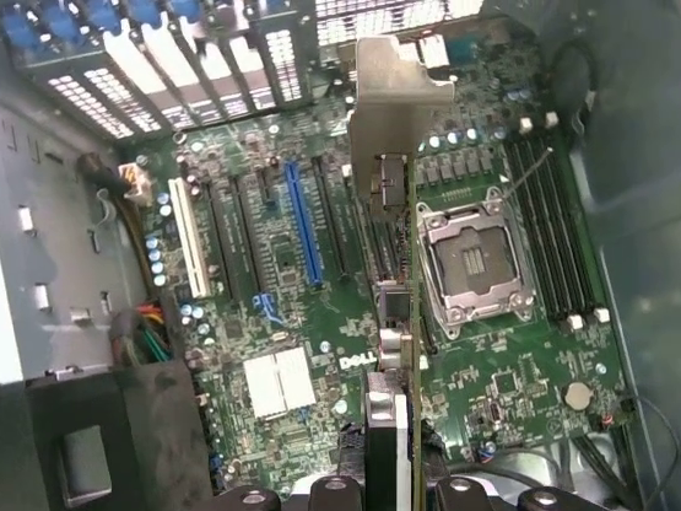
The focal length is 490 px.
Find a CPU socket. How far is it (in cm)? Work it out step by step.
Position in the image: (477, 275)
Edges: (459, 207), (487, 316)
Apparent size = sqrt((487 - 459)^2 + (316 - 207)^2) = 113 px
Physical size: about 8.3 cm
Distance = focal length * physical size / apparent size = 490 * 8.3 / 113 = 36.0 cm
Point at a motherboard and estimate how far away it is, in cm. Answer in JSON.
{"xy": [270, 257], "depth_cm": 35.4}
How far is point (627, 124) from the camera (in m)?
0.292
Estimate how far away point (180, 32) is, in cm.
25.1
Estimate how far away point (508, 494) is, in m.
0.350
